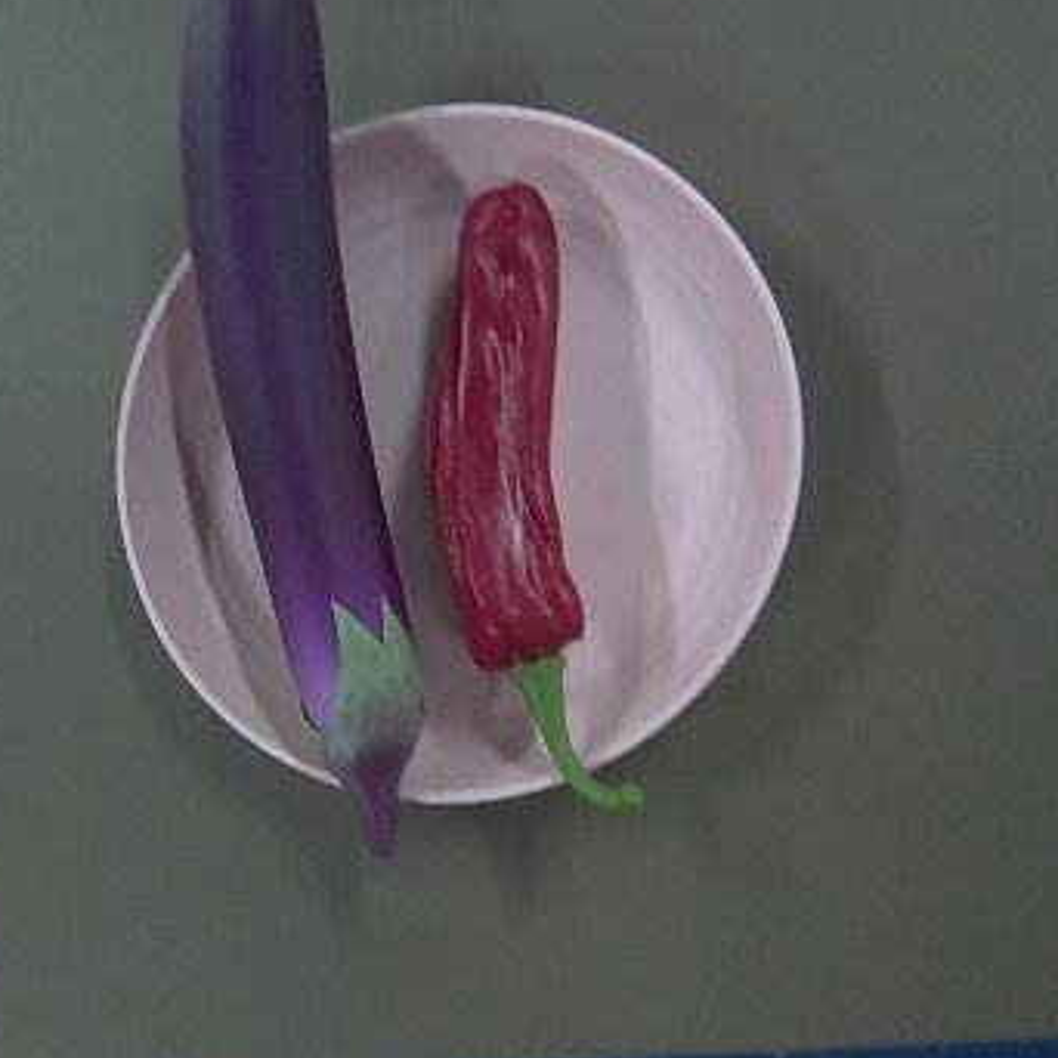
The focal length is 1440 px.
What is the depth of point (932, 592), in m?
0.400
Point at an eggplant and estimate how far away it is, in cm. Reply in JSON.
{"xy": [252, 72], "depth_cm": 37.2}
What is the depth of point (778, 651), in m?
0.411
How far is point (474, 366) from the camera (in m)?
0.396
